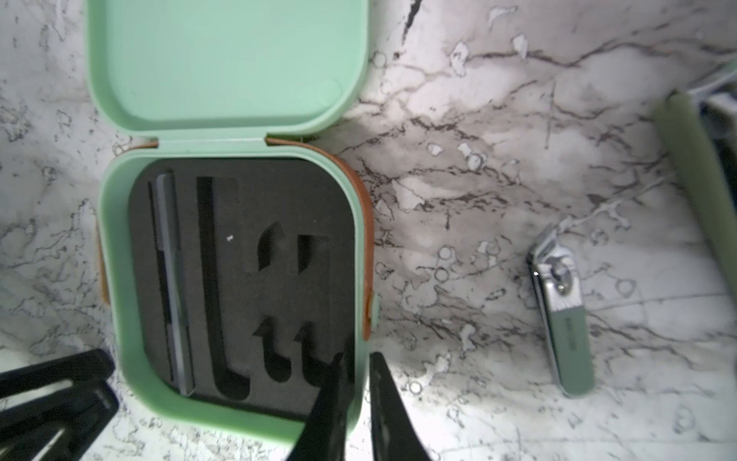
How long is the small clipper at (554, 271) from one end to the other? Round it. 6 centimetres.
Report the depth value at the small clipper at (554, 271). Round it. Roughly 8 centimetres from the viewpoint.
